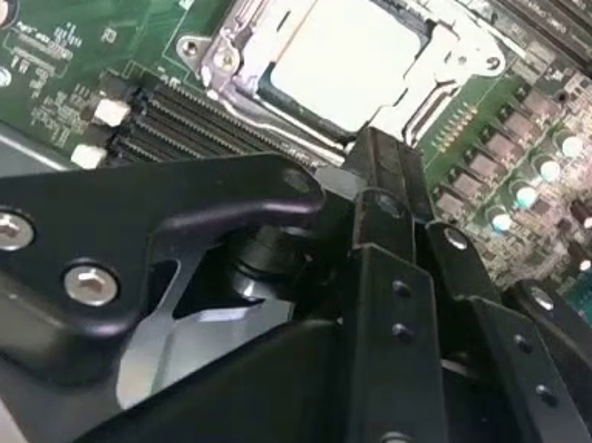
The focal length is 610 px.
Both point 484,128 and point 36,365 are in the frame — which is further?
point 484,128

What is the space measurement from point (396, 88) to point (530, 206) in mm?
82

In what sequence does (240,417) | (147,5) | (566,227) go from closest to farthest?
(240,417) < (147,5) < (566,227)

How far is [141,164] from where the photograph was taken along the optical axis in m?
0.096

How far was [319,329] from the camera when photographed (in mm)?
86

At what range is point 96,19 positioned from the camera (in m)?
0.216

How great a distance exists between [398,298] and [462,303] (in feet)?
0.056

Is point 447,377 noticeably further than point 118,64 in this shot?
No

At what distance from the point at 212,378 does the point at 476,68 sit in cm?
18.1

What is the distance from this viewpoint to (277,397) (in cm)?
7.3

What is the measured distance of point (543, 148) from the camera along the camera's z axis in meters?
0.238

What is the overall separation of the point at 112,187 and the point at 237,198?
0.78 inches

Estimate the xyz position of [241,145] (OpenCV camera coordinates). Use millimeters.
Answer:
(-21, -30, 238)

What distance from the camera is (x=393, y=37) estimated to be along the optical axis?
0.684 ft

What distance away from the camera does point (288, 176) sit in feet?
0.362

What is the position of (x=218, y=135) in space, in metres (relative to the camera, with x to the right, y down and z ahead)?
(-0.029, -0.033, 0.235)

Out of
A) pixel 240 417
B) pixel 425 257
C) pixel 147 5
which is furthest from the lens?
pixel 147 5

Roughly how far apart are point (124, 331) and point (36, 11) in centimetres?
18.2

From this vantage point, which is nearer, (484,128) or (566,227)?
(484,128)

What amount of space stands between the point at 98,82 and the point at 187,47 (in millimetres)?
36

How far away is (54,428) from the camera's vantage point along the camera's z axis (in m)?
0.067

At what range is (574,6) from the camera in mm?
206

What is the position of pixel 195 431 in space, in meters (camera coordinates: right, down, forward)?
(-0.010, 0.022, 0.065)
